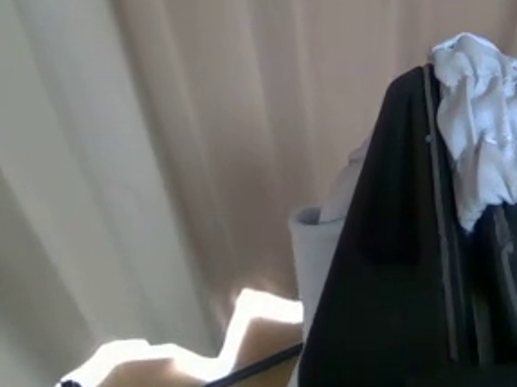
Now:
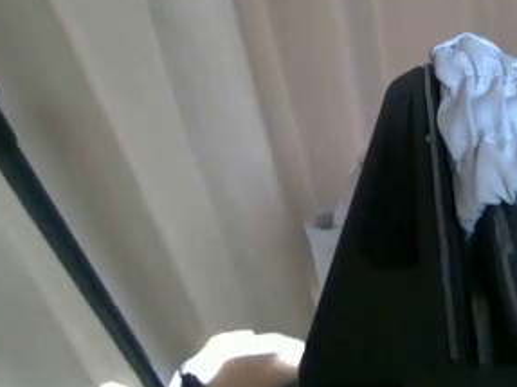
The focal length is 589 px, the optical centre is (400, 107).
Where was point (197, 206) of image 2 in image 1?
[80, 213]
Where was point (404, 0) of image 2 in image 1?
[327, 10]
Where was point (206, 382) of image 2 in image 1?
out of view
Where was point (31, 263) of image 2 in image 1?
out of view
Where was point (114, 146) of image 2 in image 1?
out of view
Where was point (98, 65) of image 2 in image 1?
out of view
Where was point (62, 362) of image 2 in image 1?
out of view
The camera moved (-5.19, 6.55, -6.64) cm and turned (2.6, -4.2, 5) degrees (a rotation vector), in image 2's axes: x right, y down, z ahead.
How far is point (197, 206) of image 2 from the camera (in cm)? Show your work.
Same point in image 1: (80, 213)
Lens distortion: small
Corrected for the turn = (80, 213) rotated by (-2.6, 4.2, -5) degrees = (142, 262)
Disparity in y = 262 − 206 = 56 px
Pixels from centre = 262 − 107 = 155 px
Depth = (focal length × move down − pixels from centre × move ahead) ÷ disparity = (589 × 6.55 − 155 × (-6.64)) ÷ 56 = (3857.95 − (-1029.2)) ÷ 56 = 4887.15 ÷ 56 = 87.3 cm
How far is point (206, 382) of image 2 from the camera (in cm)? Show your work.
Same point in image 1: out of view, so can't triangulate
Depth by eye ≈ 106.7 cm
